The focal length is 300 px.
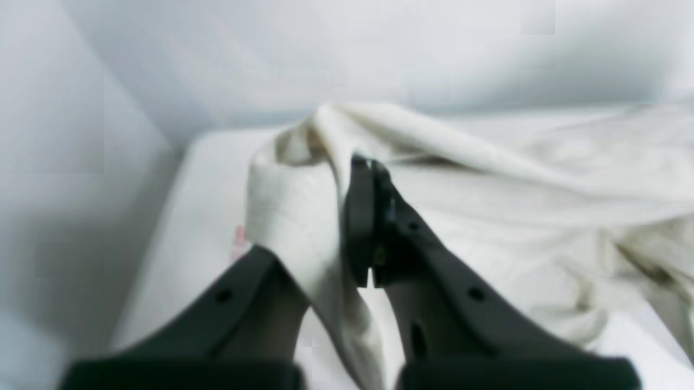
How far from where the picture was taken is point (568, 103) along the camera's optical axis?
56.2cm

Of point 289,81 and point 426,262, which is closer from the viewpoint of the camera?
point 426,262

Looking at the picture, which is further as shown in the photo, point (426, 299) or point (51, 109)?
point (51, 109)

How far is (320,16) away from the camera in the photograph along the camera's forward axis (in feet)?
1.552

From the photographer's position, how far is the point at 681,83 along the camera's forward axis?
520mm

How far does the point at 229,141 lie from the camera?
0.657m

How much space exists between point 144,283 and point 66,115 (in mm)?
325

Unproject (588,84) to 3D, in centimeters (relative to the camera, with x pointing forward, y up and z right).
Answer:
(53.1, 20.8, 43.0)

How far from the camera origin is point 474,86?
548 mm

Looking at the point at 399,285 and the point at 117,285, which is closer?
the point at 399,285

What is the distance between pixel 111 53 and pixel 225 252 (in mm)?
433

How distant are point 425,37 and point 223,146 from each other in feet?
1.527

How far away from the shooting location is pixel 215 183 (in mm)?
584

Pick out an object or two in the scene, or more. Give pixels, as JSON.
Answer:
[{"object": "shirt", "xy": [488, 179]}]

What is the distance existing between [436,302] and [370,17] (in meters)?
0.511

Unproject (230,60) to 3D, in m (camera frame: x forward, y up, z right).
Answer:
(0.539, 0.254, -0.225)

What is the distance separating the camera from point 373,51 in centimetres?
51.1

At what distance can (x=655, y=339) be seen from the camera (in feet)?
1.036
